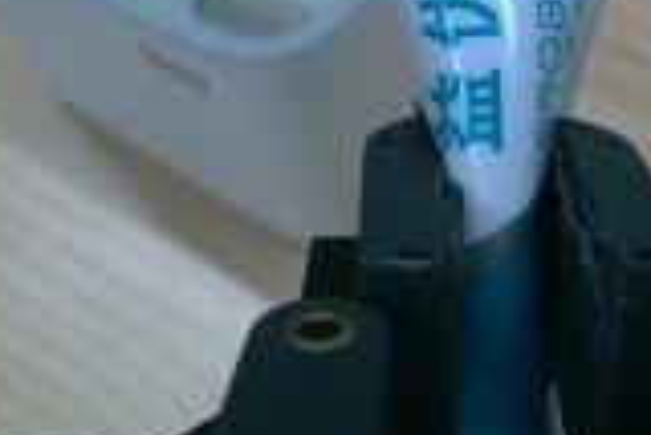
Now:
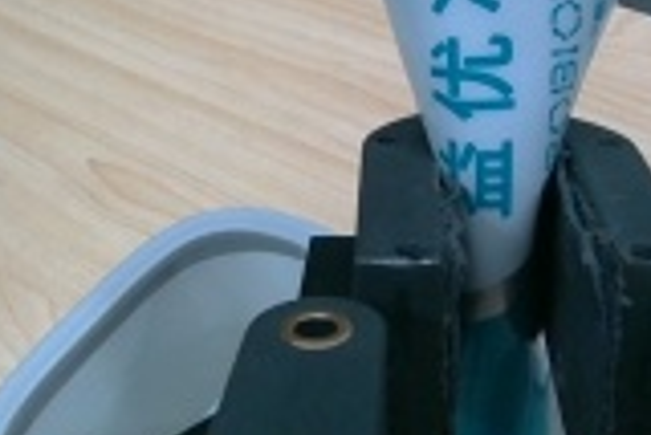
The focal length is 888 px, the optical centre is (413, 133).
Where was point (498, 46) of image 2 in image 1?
moved
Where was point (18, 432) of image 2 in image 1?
out of view
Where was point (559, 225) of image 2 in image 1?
on the gripper
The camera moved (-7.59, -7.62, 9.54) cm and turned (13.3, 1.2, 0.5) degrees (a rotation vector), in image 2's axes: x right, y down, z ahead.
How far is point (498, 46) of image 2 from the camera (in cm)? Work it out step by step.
Same point in image 1: it moved, so can't triangulate
Estimated depth ≈ 8.5 cm
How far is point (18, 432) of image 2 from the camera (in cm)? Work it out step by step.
Same point in image 1: out of view, so can't triangulate
Estimated depth ≈ 15.3 cm
